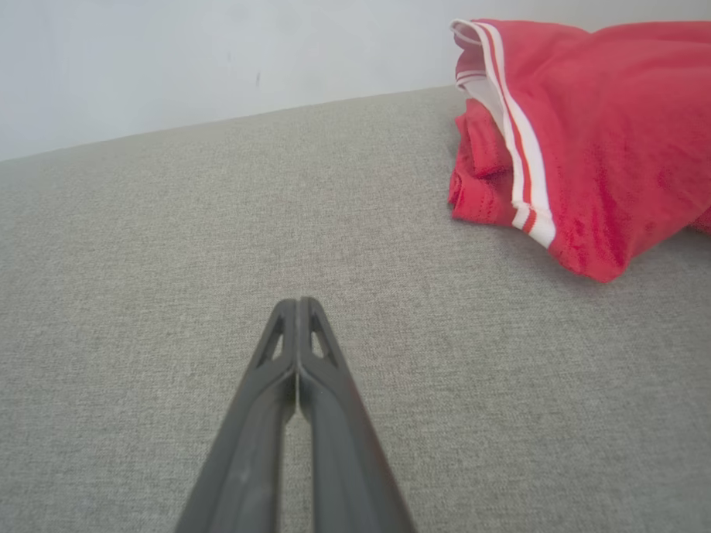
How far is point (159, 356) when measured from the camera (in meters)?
0.154

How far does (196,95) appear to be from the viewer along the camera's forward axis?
0.508 metres

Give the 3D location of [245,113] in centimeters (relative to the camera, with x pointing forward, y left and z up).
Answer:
(52.9, 15.7, 21.9)

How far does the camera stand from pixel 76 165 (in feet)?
0.918

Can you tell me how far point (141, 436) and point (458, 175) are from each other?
0.619ft

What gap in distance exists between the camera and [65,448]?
12.9cm

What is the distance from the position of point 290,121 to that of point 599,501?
1.022 ft

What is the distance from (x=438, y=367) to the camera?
150 mm

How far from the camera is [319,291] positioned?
0.177m

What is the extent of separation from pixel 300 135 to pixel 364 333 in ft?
0.639

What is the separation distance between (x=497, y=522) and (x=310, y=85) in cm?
52.0

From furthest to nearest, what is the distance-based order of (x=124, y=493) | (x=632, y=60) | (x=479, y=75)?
(x=479, y=75) > (x=632, y=60) > (x=124, y=493)

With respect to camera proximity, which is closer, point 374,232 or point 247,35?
point 374,232

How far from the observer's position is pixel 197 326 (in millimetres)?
165

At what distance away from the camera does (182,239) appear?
206 millimetres

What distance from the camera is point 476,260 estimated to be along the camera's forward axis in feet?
0.609

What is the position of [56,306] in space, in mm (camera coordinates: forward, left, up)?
(173, 150, -20)

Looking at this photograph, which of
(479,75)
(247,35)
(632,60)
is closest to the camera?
(632,60)

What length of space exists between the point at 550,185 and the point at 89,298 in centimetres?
21.8

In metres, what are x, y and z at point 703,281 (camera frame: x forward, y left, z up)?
(0.174, -0.148, -0.007)

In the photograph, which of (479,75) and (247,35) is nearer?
(479,75)

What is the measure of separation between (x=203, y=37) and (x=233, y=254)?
16.04 inches

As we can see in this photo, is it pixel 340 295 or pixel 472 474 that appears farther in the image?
pixel 340 295
